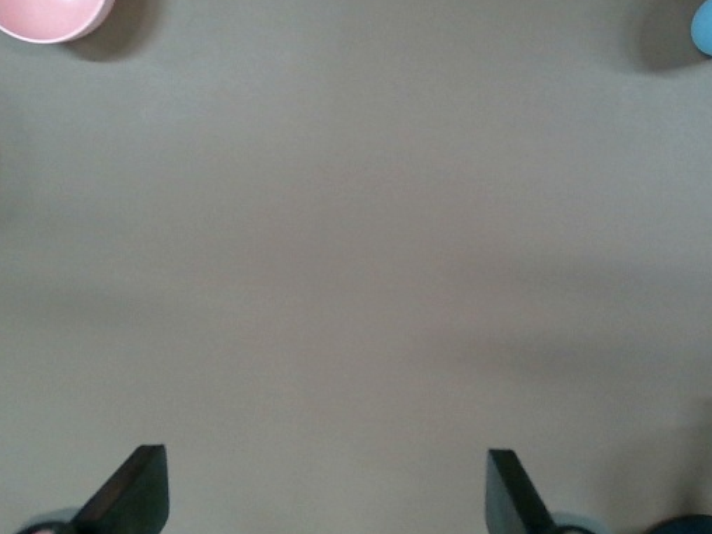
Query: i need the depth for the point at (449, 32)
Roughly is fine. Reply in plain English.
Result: It's about 52 centimeters away.
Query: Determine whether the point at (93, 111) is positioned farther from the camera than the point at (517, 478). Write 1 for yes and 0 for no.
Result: 1
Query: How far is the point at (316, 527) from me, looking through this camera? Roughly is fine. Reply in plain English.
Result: Estimated at 65 centimeters.
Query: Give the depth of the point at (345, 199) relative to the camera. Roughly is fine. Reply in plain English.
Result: It's 56 centimeters away.
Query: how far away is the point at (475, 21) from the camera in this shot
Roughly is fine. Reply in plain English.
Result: It's 51 centimeters away.
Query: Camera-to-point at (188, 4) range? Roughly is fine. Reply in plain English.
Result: I'd estimate 53 centimeters.
